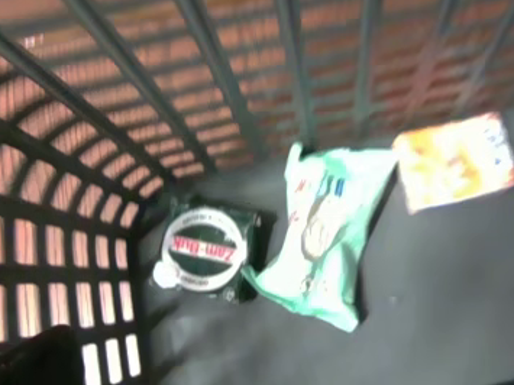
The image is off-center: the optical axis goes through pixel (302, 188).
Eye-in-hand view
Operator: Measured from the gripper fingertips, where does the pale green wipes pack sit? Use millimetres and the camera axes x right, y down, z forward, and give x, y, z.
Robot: (24, -40, 229)
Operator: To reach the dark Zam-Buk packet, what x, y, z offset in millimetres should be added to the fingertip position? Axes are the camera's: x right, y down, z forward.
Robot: (-63, -3, 229)
